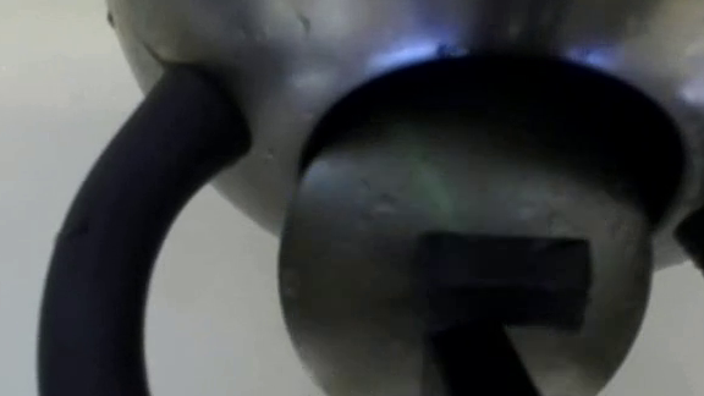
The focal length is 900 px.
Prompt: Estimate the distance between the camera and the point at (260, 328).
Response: ~31.6 centimetres

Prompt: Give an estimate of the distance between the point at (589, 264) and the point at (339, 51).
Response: ~5.3 centimetres

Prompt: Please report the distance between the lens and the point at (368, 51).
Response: ~14.1 centimetres

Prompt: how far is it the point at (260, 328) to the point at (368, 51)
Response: ~19.1 centimetres

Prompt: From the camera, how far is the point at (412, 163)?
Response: ~14.8 centimetres

